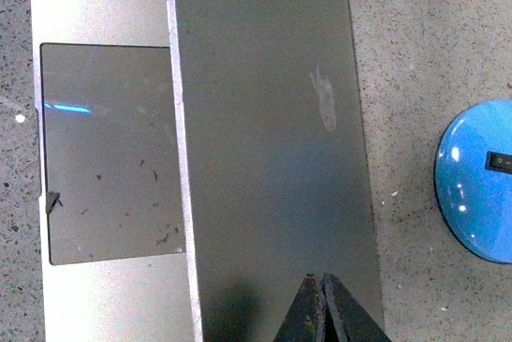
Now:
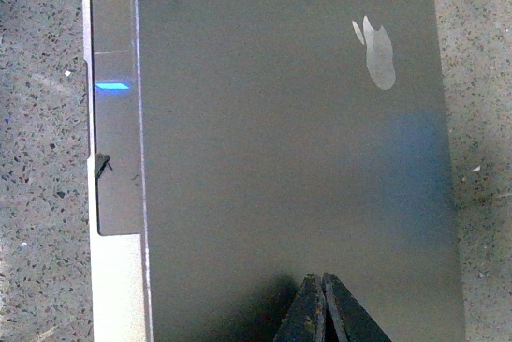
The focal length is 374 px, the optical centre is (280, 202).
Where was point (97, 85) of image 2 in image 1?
[47, 130]
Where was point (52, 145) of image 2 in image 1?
[6, 184]
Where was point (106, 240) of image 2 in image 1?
[56, 268]
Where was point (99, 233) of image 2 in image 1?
[51, 263]
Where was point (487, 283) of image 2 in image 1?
[404, 293]
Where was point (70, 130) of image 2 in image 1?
[23, 170]
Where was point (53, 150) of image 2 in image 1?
[7, 188]
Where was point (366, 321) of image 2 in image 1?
on the gripper
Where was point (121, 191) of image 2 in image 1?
[71, 224]
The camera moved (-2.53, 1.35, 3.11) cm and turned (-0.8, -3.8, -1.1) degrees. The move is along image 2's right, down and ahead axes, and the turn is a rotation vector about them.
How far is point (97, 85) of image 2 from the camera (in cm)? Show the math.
Match in image 1: (47, 130)
Lens distortion: small
With the camera's turn undone = (47, 130) rotated by (0.8, 3.8, 1.1) degrees = (81, 123)
Parallax in y = 123 - 85 = 38 px
Pixels from centre = 123 - 202 = -79 px
Depth = (focal length × move down - pixels from centre × move ahead) / parallax = (374 × 1.35 - (-79) × 3.11) / 38 = (504.9 - (-245.69)) / 38 = 750.59 / 38 = 19.8 cm
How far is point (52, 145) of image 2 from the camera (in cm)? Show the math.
Match in image 1: (6, 184)
Lens distortion: small
With the camera's turn undone = (6, 184) rotated by (0.8, 3.8, 1.1) degrees = (43, 175)
Parallax in y = 175 - 145 = 30 px
Pixels from centre = 175 - 202 = -27 px
Depth = (focal length × move down - pixels from centre × move ahead) / parallax = (374 × 1.35 - (-27) × 3.11) / 30 = (504.9 - (-83.97)) / 30 = 588.87 / 30 = 19.6 cm
